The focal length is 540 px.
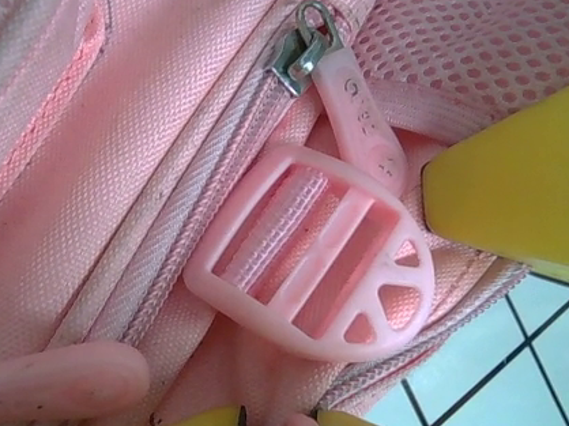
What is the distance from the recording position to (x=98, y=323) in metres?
0.09

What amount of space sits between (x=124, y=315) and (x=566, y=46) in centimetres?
9.7

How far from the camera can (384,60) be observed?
0.378 ft

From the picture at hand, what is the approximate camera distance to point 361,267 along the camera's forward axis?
90mm

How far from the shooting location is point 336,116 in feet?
0.34

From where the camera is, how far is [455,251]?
10.4cm

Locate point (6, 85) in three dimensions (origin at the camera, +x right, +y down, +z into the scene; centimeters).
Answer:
(-4.1, -1.9, 7.9)

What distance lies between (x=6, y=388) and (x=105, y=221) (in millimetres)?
29

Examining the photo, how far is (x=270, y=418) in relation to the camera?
0.09m

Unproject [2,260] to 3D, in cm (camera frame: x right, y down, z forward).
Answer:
(-4.5, 0.8, 8.3)

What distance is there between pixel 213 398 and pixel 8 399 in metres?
0.03

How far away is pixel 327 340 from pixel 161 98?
0.05 metres

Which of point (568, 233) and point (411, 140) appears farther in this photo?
point (411, 140)

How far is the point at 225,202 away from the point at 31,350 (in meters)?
0.04

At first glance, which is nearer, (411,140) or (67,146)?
(67,146)

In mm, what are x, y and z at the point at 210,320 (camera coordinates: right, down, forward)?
(-13, 19, 93)

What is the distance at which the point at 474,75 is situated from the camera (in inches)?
4.38

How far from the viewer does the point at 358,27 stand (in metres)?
0.12

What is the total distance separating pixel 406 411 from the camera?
0.28 metres

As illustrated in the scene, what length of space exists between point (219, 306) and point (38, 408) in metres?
0.03

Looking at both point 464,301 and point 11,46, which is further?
point 464,301
